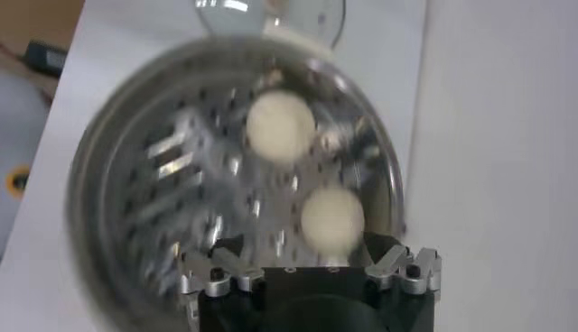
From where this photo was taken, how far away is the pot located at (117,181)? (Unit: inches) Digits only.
11.3
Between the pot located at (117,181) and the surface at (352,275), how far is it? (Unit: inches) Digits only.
9.6
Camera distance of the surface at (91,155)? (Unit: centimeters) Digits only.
23.4
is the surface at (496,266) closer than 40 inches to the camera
Yes.
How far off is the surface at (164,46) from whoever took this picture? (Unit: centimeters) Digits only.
45.8
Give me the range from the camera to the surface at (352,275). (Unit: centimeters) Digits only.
16.0
